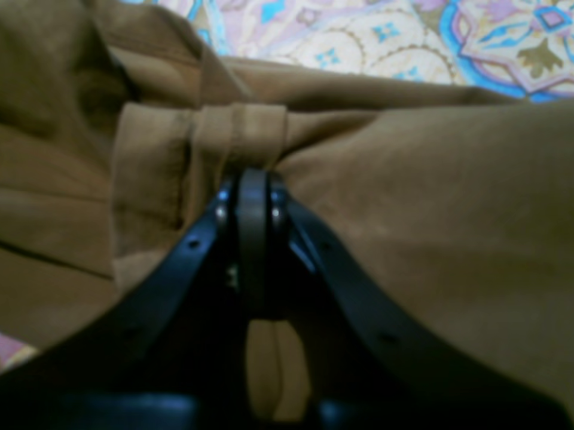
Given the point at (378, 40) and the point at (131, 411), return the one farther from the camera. point at (378, 40)
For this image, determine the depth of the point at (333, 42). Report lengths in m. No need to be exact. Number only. 0.17
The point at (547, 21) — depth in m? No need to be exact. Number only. 0.15
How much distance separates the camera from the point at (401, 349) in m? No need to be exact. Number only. 0.06
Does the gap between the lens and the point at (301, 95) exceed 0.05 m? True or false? true
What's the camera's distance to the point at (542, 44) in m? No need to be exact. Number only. 0.15
